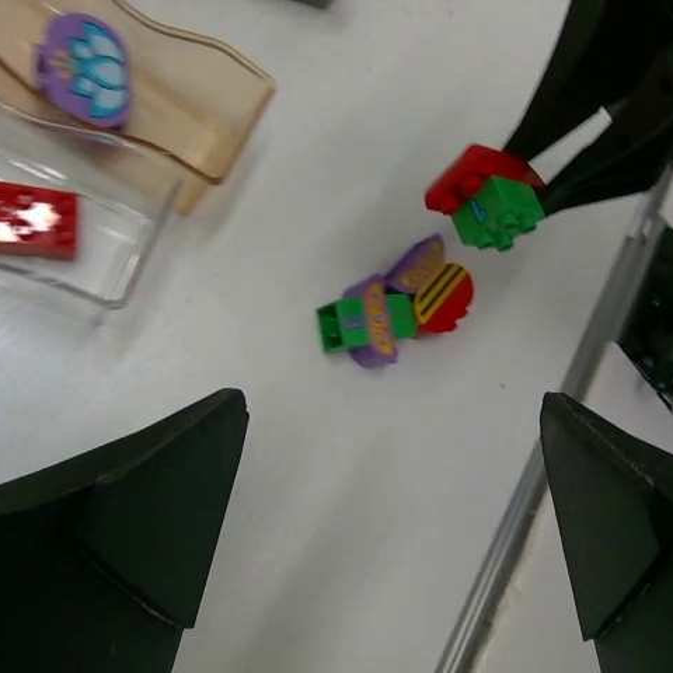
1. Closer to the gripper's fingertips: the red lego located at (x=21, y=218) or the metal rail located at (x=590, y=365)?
The red lego.
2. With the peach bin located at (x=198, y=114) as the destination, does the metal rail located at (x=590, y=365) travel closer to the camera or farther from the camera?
Closer.
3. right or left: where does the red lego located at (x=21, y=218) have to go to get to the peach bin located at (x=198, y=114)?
Right.
